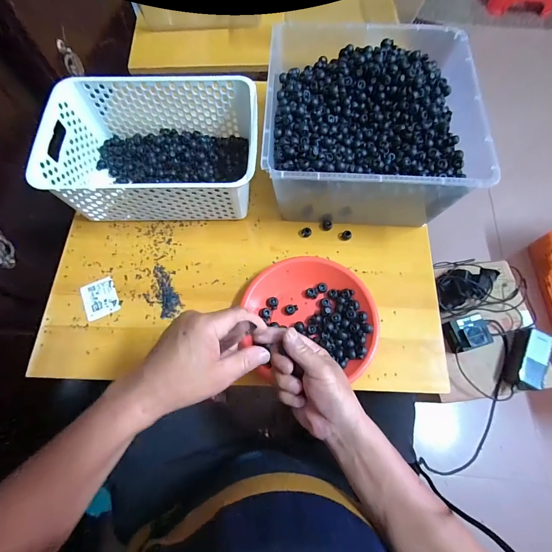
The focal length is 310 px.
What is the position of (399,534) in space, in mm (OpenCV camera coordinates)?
(124, 259, 304)

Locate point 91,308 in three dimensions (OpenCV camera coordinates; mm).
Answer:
(-281, 50, 472)

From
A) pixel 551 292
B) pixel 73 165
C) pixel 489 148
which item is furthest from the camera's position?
pixel 551 292

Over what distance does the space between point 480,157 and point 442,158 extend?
50mm

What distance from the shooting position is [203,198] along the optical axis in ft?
1.503

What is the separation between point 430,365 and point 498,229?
906mm

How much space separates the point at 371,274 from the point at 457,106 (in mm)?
286

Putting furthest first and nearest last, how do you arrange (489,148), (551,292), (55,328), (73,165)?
(551,292) → (73,165) → (55,328) → (489,148)

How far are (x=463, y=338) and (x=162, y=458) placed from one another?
0.633 meters

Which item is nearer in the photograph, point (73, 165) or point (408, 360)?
point (408, 360)

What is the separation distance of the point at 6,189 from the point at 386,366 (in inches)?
25.11

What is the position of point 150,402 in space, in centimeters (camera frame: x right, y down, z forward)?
(-10.9, 11.0, 26.8)

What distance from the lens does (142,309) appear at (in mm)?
473

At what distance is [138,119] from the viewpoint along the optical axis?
1.803ft

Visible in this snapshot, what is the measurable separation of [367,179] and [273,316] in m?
0.228

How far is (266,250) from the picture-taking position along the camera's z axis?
0.506 metres

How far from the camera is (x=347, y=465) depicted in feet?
1.072

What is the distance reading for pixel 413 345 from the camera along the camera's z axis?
0.453 meters

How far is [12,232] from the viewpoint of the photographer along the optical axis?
0.504 metres

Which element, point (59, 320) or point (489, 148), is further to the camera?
point (59, 320)

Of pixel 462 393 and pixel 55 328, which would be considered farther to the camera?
pixel 462 393

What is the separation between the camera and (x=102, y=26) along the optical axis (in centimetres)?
70.1

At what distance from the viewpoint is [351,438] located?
1.038ft
